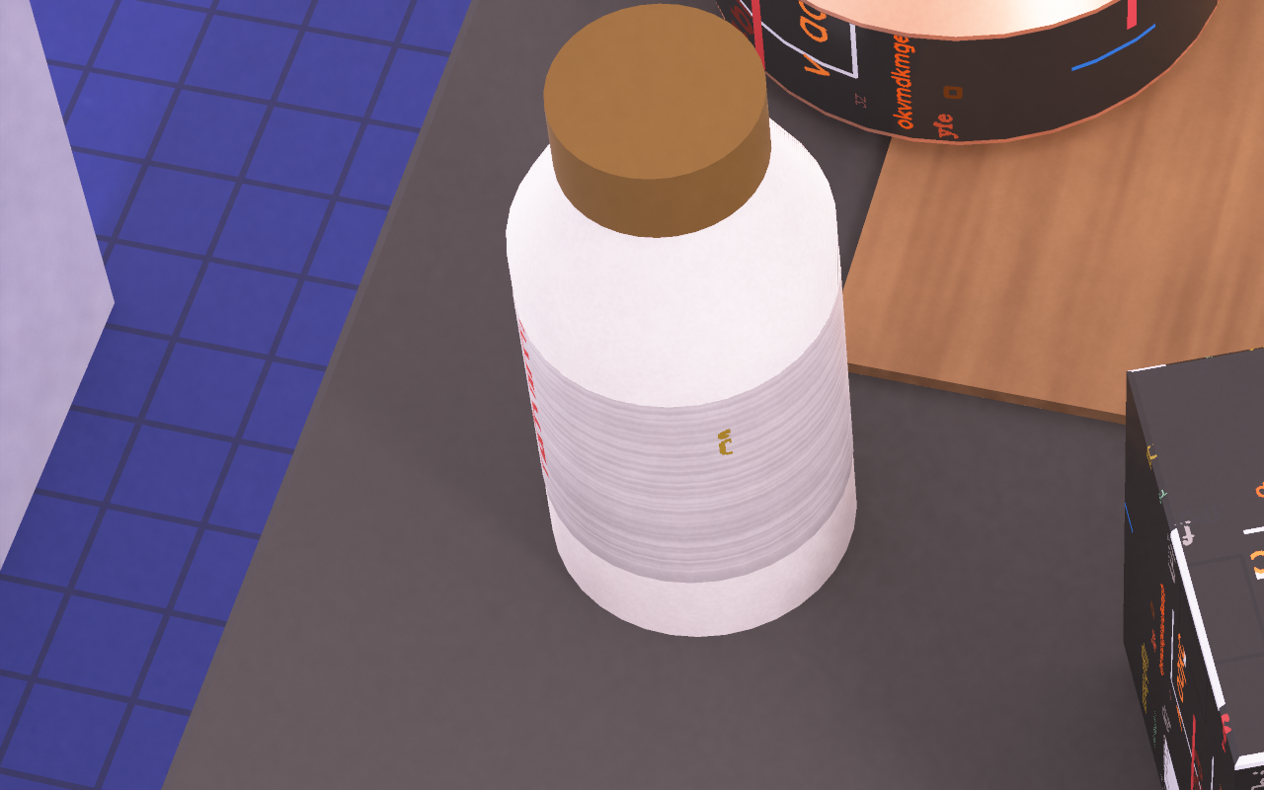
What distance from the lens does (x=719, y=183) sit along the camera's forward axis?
641 millimetres

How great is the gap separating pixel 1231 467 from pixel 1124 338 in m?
0.101

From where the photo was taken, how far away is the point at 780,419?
67.6 centimetres

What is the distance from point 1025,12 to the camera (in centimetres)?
73.3

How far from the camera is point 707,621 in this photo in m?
0.711

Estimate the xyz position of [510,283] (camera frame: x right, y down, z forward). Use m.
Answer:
(-0.019, -0.017, 0.755)

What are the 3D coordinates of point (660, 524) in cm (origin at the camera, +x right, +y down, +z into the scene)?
(0.4, 1.9, 69.1)

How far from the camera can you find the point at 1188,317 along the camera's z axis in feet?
2.421

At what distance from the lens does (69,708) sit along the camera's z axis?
160.0 cm

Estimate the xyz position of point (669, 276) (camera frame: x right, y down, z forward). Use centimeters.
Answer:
(0.5, -1.6, 65.1)

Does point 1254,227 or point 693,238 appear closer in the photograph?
point 693,238

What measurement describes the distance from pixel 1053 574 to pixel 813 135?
0.299 ft

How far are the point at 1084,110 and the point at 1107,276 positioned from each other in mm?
28

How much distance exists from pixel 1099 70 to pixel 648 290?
124mm

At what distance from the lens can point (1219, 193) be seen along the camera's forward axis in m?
0.751

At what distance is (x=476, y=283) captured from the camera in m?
0.755

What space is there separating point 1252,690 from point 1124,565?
0.072m

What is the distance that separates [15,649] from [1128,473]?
3.253ft

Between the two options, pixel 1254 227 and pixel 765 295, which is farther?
pixel 1254 227

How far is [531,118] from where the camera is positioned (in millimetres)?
773
